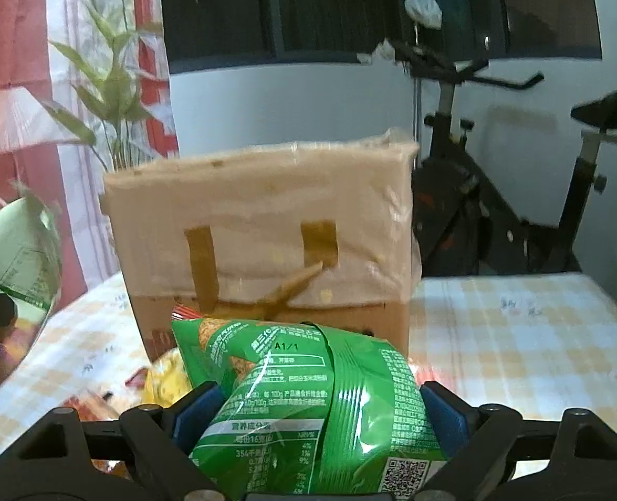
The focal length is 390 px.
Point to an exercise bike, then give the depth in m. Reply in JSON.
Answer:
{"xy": [494, 204], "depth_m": 1.206}

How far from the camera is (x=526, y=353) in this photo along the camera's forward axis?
1.181 feet

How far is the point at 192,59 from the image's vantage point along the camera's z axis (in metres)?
1.337

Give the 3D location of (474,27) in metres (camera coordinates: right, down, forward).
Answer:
(0.756, -1.067, 1.501)

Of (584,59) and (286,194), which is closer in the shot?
(286,194)

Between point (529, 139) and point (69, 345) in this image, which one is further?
point (529, 139)

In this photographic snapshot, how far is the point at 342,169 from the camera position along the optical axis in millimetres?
291

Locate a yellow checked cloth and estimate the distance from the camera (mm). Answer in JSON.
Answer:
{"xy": [560, 344], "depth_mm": 363}

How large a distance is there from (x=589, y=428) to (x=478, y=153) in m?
1.669

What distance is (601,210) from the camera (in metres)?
1.067

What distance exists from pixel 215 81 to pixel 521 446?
1407 millimetres

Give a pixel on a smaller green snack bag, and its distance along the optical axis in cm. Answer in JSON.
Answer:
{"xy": [307, 407], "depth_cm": 9.9}

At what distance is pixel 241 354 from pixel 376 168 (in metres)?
0.204

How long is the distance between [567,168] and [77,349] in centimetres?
150.1

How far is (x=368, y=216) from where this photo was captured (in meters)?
0.298

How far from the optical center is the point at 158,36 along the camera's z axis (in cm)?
86.8

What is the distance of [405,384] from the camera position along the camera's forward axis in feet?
0.369

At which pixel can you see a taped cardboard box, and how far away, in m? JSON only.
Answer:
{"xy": [265, 228], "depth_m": 0.323}

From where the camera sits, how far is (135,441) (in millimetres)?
69

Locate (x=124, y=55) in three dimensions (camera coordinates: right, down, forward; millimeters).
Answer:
(-433, -472, 772)

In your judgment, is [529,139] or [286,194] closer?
[286,194]
